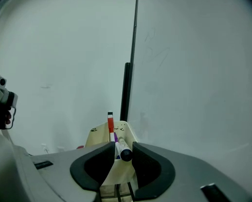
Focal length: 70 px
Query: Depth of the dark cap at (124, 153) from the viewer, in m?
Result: ~0.093 m
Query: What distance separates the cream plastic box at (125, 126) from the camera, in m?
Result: ~0.183 m
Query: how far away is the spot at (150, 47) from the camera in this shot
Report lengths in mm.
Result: ~95 mm
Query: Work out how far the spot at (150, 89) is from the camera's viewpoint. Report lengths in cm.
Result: ~9.7 cm
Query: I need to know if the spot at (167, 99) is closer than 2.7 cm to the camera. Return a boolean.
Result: False
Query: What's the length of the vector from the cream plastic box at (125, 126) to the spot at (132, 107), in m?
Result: ~0.056 m
